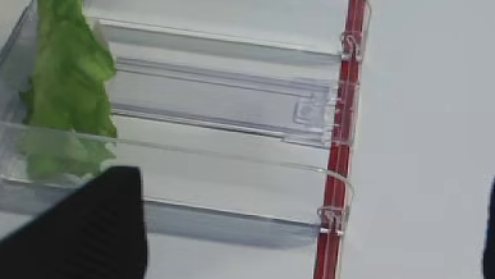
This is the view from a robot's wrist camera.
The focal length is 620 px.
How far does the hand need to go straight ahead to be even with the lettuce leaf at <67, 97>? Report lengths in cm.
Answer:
14.2
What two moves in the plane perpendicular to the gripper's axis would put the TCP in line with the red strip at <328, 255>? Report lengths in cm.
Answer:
0.3 to the right and 11.8 down
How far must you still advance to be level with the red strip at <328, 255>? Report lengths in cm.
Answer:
13.5
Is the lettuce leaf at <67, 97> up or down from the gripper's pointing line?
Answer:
down
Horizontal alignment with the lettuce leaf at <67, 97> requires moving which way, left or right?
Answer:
left
